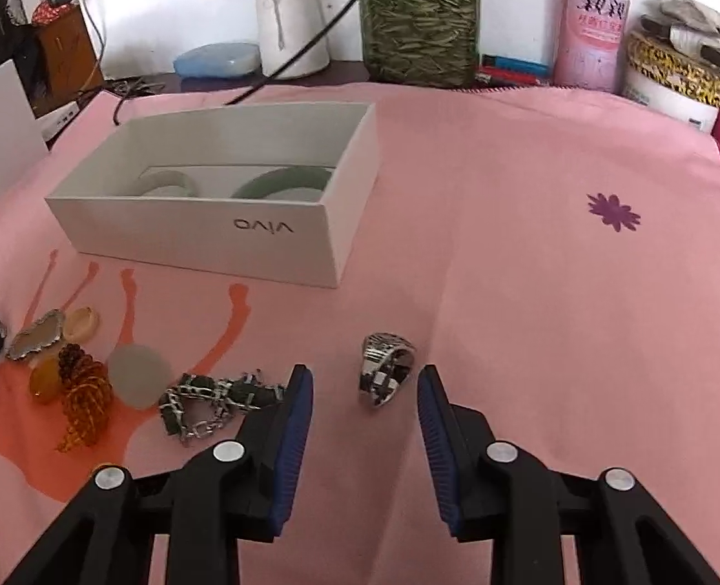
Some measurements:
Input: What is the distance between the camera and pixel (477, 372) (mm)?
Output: 141 mm
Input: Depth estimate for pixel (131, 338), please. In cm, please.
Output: 17 cm
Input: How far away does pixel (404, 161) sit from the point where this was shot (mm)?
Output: 235 mm
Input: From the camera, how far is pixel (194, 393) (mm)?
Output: 136 mm
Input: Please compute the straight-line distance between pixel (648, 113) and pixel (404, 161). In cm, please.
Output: 21 cm
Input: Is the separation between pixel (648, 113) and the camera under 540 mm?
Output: yes
